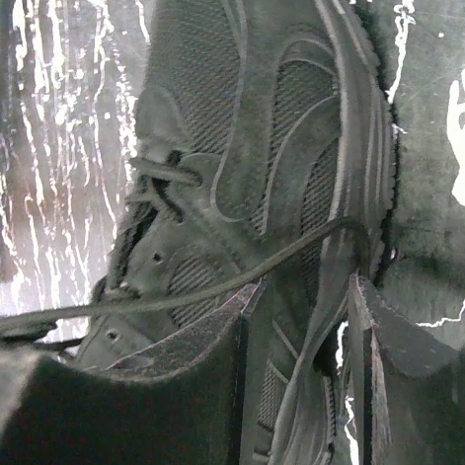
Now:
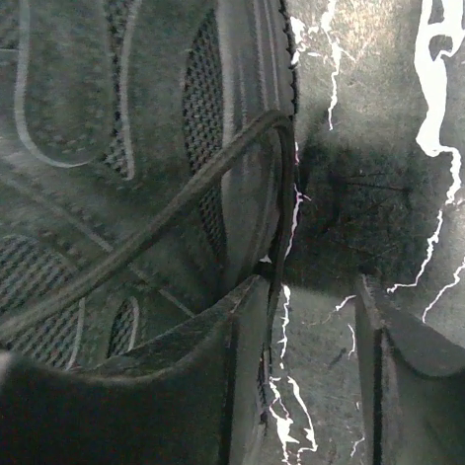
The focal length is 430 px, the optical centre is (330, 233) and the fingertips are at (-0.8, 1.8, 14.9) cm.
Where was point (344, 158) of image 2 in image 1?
[400, 207]
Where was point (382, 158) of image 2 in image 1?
[428, 207]
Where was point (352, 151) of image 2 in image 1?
[406, 202]
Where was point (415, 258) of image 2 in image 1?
[457, 294]
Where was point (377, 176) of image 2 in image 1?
[425, 221]
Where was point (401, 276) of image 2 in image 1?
[447, 311]
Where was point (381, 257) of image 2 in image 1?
[430, 292]
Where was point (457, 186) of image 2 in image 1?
out of view
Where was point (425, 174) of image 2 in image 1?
[460, 220]
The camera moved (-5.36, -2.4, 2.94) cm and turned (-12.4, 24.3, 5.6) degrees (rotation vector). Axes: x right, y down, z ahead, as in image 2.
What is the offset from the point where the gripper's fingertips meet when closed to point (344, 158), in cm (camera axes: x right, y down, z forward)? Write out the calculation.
Match in image 1: (400, 207)
Lens distortion: small
With the camera's turn undone = (400, 207) rotated by (12.4, -24.3, -5.6) degrees = (205, 110)
Parallax in x = 205 - 344 = -139 px
Pixels from centre = 205 - 330 = -125 px
Depth = (focal length * move right - pixels from centre * move ahead) / parallax = (430 * (-5.36) - (-125) * 2.94) / (-139) = (-2304.8 - (-367.5)) / (-139) = -1937.3 / (-139) = 13.9 cm
Right of the camera = (x - centre x) * depth / focal length = (344 - 330) * 13.9 / 430 = 0.5 cm
Down from the camera = (y - centre y) * depth / focal length = (158 - 233) * 13.9 / 430 = -2.4 cm
Offset = (right, down, depth) - fingertips = (0.5, -2.4, 13.9) - (-0.8, 1.8, 14.9) = (1.3, -4.2, -1.0) cm
Between the fingers? no
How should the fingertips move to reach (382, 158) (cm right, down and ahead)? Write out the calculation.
Match in image 1: (428, 207)
Lens distortion: small
With the camera's turn undone = (428, 207) rotated by (12.4, -24.3, -5.6) degrees = (235, 109)
Parallax in x = 235 - 382 = -147 px
Pixels from centre = 235 - 330 = -95 px
Depth = (focal length * move right - pixels from centre * move ahead) / parallax = (430 * (-5.36) - (-95) * 2.94) / (-147) = (-2304.8 - (-279.3)) / (-147) = -2025.5 / (-147) = 13.8 cm
Right of the camera = (x - centre x) * depth / focal length = (382 - 330) * 13.8 / 430 = 1.7 cm
Down from the camera = (y - centre y) * depth / focal length = (158 - 233) * 13.8 / 430 = -2.4 cm
Offset = (right, down, depth) - fingertips = (1.7, -2.4, 13.8) - (-0.8, 1.8, 14.9) = (2.5, -4.2, -1.1) cm
Between the fingers? no
